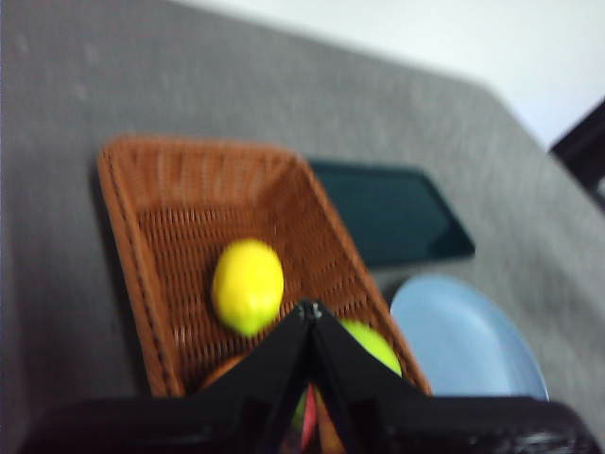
Of pixel x=59, y=63 and pixel x=480, y=182, the more remote from the camera is pixel x=480, y=182.
The distance of pixel x=522, y=68 from pixel x=95, y=259 is about 109.2 centimeters.
Pixel x=321, y=172 lies at a distance from pixel x=96, y=231 of about 27.4 centimeters.
The distance of pixel x=480, y=182 from pixel x=59, y=63 is about 63.1 centimeters.
The estimated depth of pixel x=94, y=81 from the camera is 45.5 centimeters.
Subtracting the depth of pixel x=95, y=259 from that of pixel x=321, y=172 gives 20.0 centimeters.
Measured from the camera, the farther of pixel x=522, y=68 and pixel x=96, y=231 is pixel x=522, y=68.
